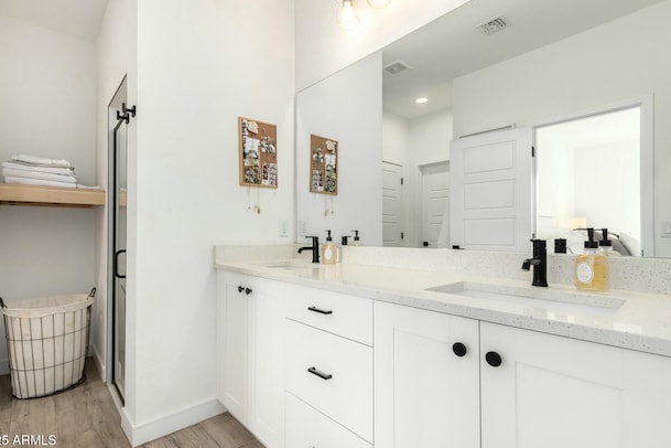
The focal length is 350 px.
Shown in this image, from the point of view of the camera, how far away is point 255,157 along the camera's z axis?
2.18m

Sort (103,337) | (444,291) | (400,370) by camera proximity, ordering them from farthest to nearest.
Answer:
(103,337)
(444,291)
(400,370)

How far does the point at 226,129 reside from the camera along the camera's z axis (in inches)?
81.3

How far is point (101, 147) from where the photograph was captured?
2.74 meters

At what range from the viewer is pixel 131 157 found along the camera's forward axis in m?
1.81

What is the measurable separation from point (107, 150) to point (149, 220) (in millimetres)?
1128

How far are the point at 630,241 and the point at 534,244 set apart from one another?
27 centimetres

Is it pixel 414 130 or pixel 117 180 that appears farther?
pixel 117 180

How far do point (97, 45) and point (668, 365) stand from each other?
13.0 ft

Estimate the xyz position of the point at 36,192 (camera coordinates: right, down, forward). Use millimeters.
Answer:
(-1967, -207, 2276)

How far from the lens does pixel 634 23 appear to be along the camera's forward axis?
112cm

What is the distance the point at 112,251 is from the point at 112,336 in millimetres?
563

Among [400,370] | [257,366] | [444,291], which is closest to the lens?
[400,370]

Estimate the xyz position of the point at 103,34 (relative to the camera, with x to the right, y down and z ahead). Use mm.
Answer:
(-1829, -1487, 2731)

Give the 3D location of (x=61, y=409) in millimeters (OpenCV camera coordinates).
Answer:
(-1644, 1112, 2065)

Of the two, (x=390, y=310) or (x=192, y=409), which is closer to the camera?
(x=390, y=310)

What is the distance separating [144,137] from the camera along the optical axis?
1771mm

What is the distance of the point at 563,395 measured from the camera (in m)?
0.74

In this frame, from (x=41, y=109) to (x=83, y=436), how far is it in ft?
8.17

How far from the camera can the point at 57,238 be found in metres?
2.85

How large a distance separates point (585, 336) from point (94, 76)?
3.80 metres

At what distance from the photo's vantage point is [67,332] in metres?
2.28

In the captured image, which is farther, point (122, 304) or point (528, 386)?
point (122, 304)
